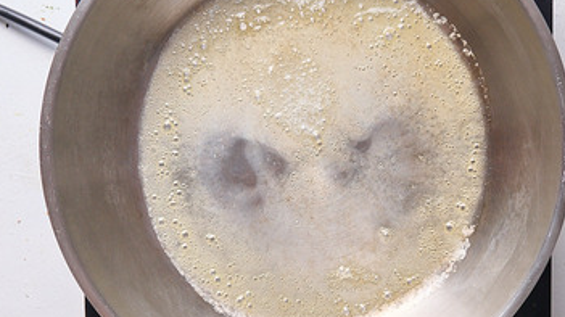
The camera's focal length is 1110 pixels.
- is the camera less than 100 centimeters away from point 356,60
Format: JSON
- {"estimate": true}
